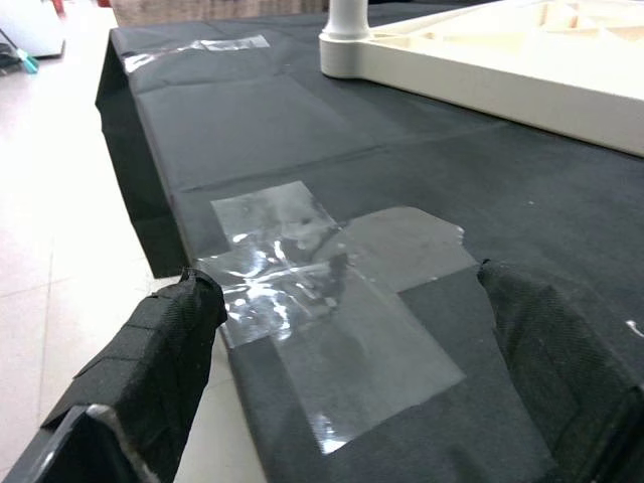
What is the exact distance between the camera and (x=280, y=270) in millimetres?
190

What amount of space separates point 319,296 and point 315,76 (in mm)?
306

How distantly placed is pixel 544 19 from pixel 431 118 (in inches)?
12.26

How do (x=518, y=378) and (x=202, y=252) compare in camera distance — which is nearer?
(x=518, y=378)

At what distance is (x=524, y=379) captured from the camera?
0.085m

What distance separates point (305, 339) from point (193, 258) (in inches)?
3.01

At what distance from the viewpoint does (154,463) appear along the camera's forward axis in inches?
2.70

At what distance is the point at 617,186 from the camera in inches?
9.73

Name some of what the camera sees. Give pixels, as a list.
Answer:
- clear plastic bag (322, 292)

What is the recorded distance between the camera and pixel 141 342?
0.230 ft

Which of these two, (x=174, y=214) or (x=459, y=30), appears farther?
(x=459, y=30)

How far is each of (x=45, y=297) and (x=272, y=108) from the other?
3.513 feet

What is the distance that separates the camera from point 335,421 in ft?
0.432

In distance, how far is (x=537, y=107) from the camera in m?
0.310

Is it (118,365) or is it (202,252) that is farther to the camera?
(202,252)

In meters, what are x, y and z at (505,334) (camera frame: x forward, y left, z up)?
(0.093, -0.041, -0.021)

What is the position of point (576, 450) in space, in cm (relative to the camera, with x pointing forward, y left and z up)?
(6.9, -4.2, -3.6)

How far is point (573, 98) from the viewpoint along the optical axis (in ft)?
0.956
